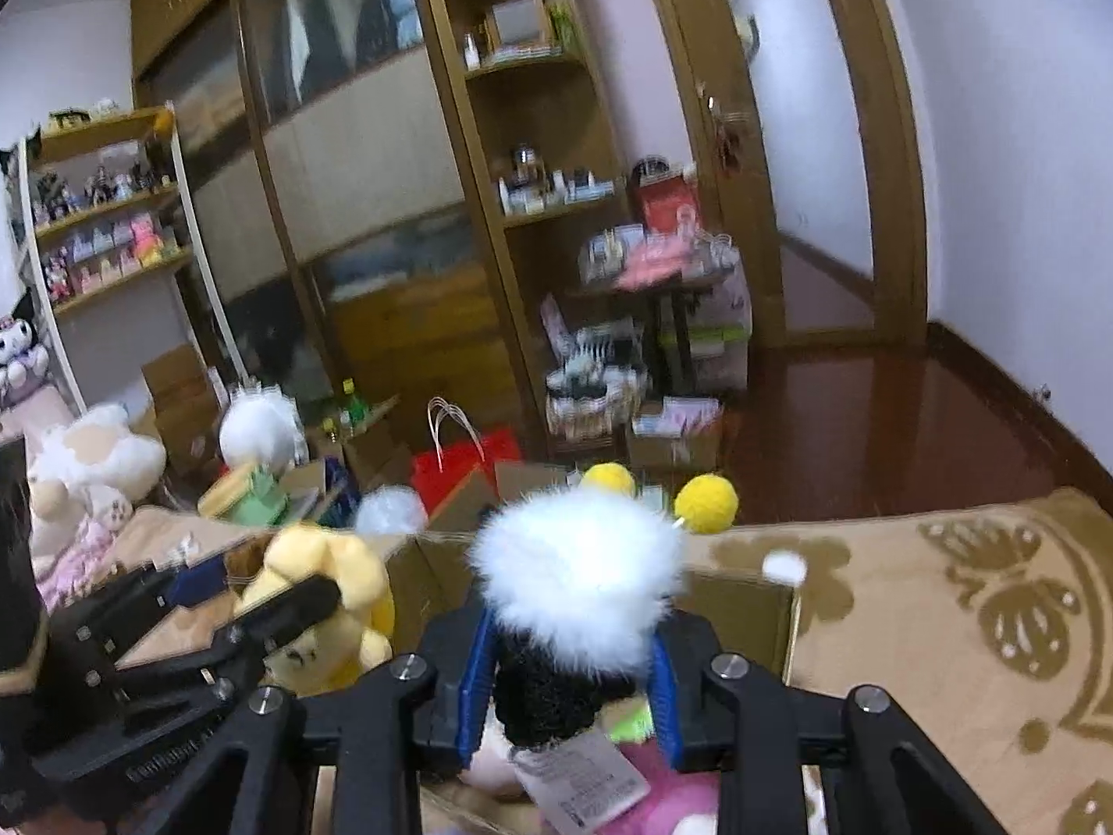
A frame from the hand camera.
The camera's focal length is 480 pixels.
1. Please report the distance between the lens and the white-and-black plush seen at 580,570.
Measured from the camera, the white-and-black plush seen at 580,570 is 9.7 centimeters away.
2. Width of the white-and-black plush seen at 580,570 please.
The real width of the white-and-black plush seen at 580,570 is roughly 3.7 centimeters.
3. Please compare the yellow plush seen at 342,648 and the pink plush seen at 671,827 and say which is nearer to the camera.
Of the yellow plush seen at 342,648 and the pink plush seen at 671,827, the shallower in depth is the pink plush.
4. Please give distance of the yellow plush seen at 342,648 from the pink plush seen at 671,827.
The yellow plush seen at 342,648 and the pink plush seen at 671,827 sit about 14.3 centimeters from each other.
